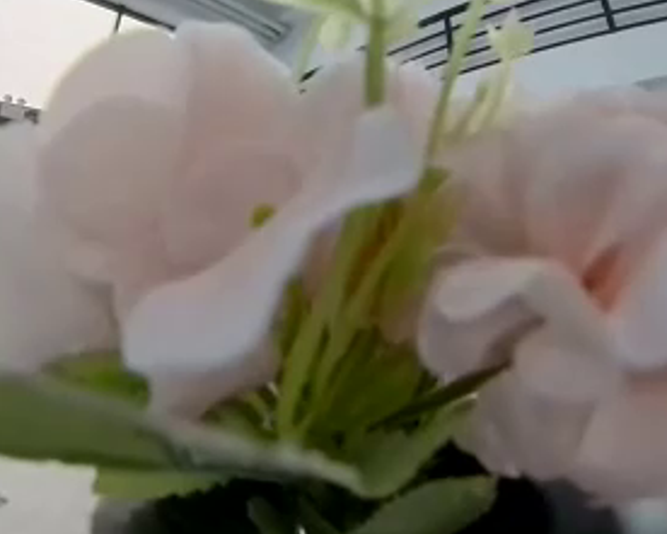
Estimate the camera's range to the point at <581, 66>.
2321 millimetres
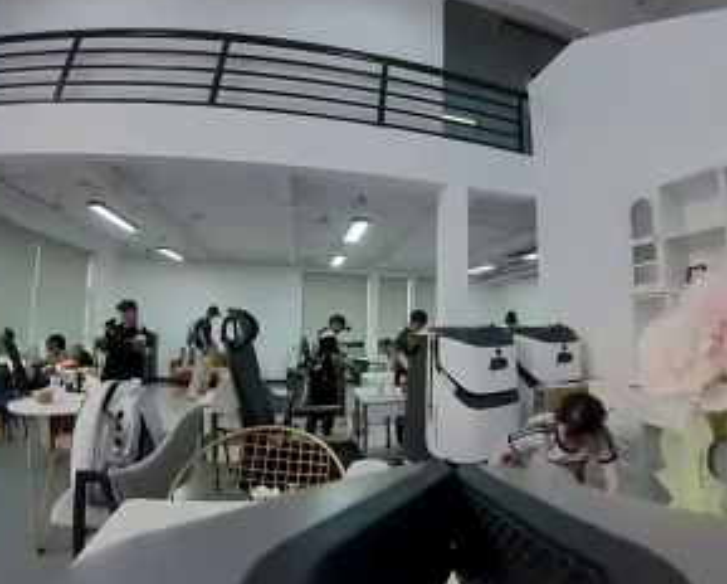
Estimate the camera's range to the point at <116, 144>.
2954 millimetres
